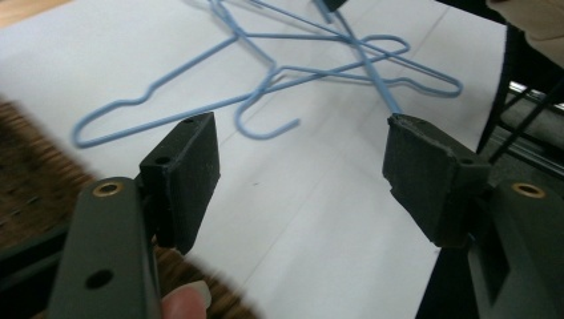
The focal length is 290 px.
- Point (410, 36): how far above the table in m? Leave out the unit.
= 0.000
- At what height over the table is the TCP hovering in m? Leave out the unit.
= 0.129
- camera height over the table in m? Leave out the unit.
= 0.215
